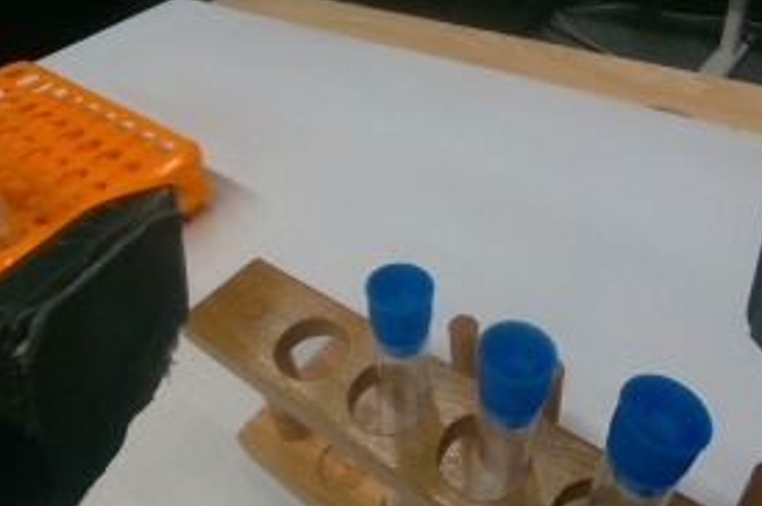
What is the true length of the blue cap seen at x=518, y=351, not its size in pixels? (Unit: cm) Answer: roughly 2.1 cm
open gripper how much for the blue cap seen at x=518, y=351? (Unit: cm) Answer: roughly 1.4 cm
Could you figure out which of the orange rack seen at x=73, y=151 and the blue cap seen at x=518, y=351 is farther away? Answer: the orange rack
